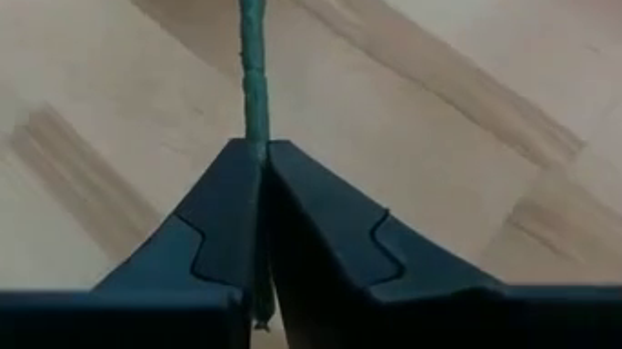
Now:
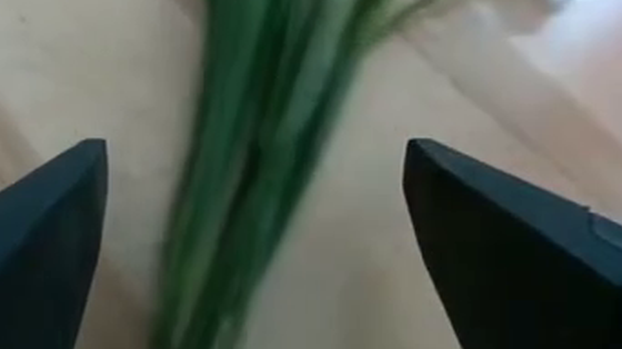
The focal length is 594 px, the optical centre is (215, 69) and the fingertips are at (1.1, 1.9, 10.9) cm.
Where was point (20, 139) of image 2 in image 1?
[89, 148]
